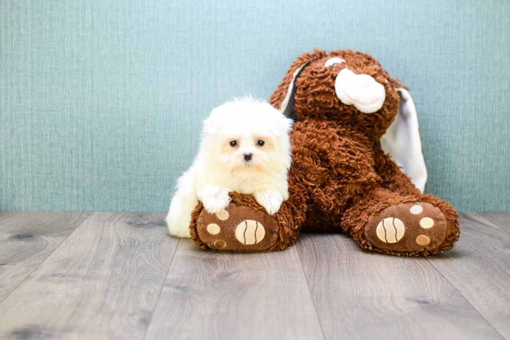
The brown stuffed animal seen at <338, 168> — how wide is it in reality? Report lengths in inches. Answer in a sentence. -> The real-world width of the brown stuffed animal seen at <338, 168> is close to 12.3 in.
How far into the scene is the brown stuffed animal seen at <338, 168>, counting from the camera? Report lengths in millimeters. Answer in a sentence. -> In this image, the depth of the brown stuffed animal seen at <338, 168> is roughly 964 mm.
